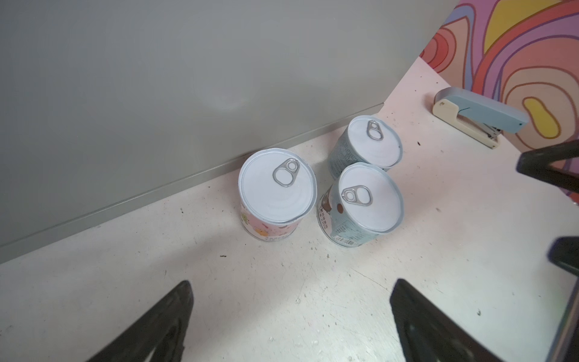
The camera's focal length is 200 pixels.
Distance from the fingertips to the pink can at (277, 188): 4.1 in.
